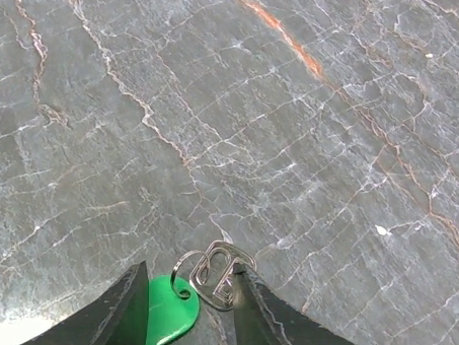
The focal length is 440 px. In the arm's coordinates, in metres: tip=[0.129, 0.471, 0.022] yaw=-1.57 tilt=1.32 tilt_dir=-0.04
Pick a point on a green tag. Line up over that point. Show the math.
Green tag: at (173, 311)
Spot straight below the gripper: (185, 282)
Offset right in the picture ≈ -0.005 m
Offset up in the picture ≈ -0.011 m
Picture right, in the arm's axes = (cos(yaw), sin(yaw)) = (cos(-1.57), sin(-1.57)) = (0.001, -1.000)
Picture up, in the arm's axes = (-sin(yaw), cos(yaw)) = (1.000, 0.001)
Move = offset right * picture right + offset up * picture up = -0.005 * (0.001, -1.000) + (-0.011) * (1.000, 0.001) = (-0.011, 0.005) m
Target = tip + move = (0.129, 0.471) + (-0.011, 0.005) = (0.118, 0.476) m
Distance to move = sqrt((-0.011)^2 + 0.005^2) = 0.012 m
Lined up already (within 0.02 m)? 0.012 < 0.02, so yes
